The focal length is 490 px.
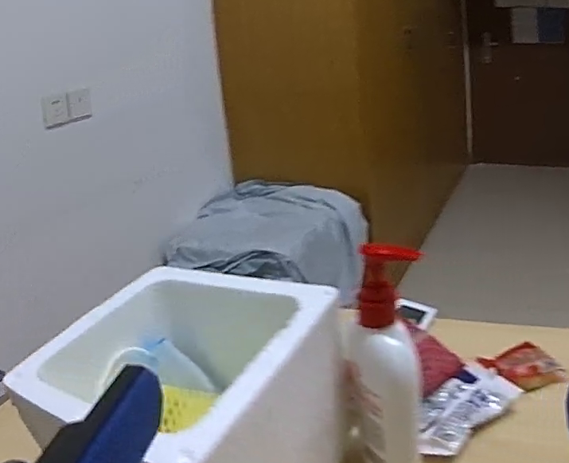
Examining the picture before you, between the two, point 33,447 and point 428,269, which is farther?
point 428,269

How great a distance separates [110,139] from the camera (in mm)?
1433

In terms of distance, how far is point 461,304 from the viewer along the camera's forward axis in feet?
6.435

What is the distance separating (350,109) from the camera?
1.675m

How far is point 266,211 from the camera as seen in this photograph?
175.4 centimetres

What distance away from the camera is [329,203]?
1721mm

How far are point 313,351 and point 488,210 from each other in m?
2.908

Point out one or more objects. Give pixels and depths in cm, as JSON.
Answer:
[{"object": "box", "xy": [220, 453], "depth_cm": 21.3}, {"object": "sponge", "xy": [188, 406], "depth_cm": 36.1}]

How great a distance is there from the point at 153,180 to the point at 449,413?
1403mm

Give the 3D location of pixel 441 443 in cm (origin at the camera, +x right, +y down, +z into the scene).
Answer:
(12.3, 17.5, 35.8)

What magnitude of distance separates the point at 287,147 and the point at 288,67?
30.7 centimetres

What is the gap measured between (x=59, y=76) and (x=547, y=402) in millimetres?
1364

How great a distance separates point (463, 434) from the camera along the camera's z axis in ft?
1.176

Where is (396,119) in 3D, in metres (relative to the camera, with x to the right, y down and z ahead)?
(0.479, -0.485, 2.040)

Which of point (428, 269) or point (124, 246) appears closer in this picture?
point (124, 246)

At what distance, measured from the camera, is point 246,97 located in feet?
6.126

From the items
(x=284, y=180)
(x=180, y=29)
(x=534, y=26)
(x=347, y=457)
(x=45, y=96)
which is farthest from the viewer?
(x=534, y=26)

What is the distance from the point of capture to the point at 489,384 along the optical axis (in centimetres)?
40.4
